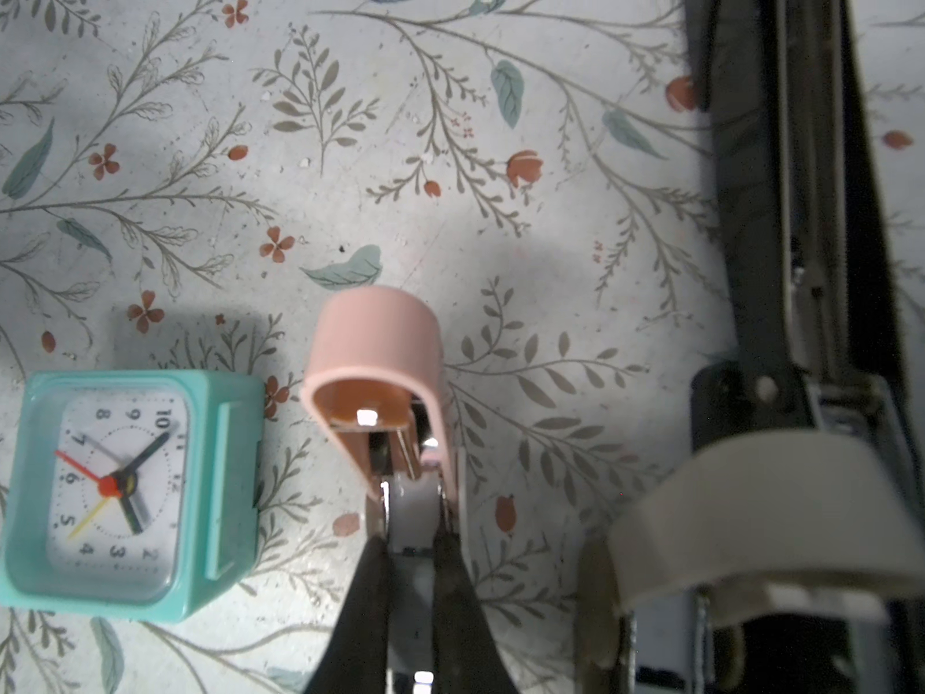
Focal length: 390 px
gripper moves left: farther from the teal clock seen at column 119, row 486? no
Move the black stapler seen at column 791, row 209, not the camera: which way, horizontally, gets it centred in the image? left
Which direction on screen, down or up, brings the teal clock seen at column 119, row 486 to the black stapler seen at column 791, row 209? up
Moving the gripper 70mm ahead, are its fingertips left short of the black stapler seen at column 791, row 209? no
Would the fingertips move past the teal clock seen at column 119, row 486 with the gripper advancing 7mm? no
